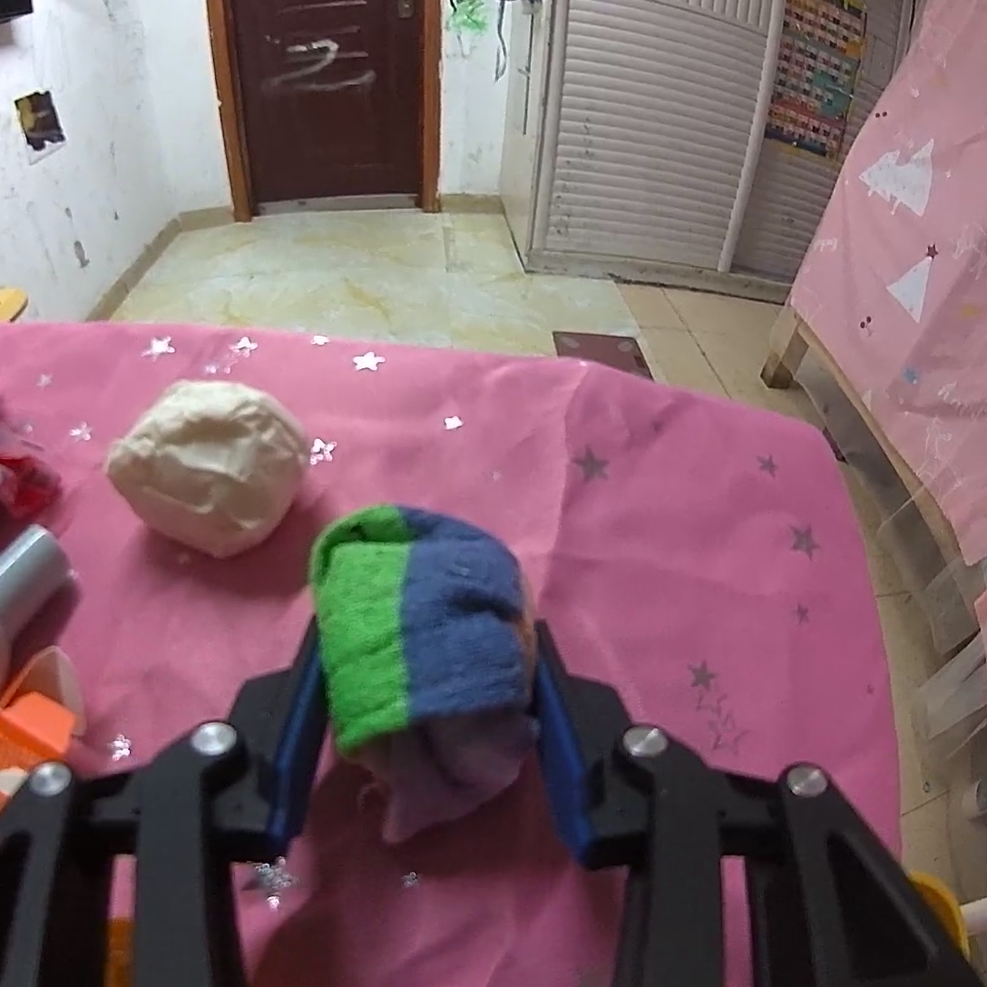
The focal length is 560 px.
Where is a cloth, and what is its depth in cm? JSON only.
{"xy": [425, 621], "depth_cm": 9.2}
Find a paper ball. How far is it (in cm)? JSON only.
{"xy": [213, 466], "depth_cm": 13.3}
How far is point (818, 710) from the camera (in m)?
0.115
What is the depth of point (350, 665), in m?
0.093
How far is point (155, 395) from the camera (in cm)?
19.4
